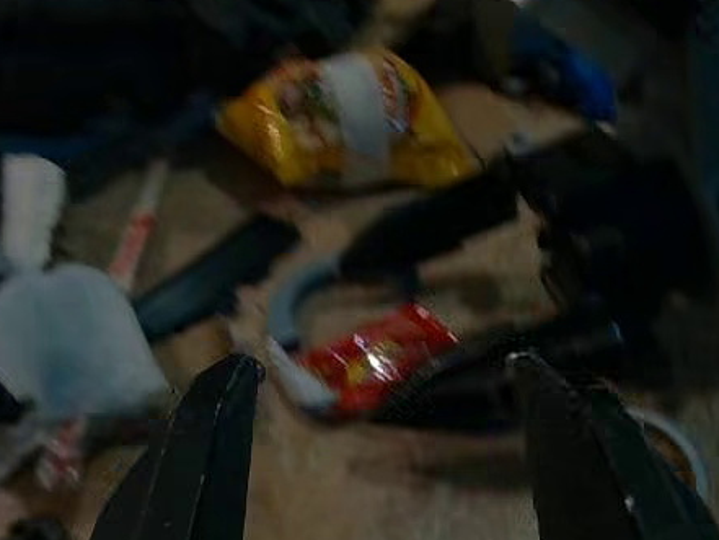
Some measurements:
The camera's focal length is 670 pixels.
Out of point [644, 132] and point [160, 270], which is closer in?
point [644, 132]

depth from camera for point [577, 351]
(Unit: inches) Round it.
8 inches

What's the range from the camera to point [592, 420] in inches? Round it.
3 inches

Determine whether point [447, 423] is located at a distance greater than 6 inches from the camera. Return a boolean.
true

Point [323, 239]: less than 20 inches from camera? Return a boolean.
true

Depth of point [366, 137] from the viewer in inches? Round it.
12 inches

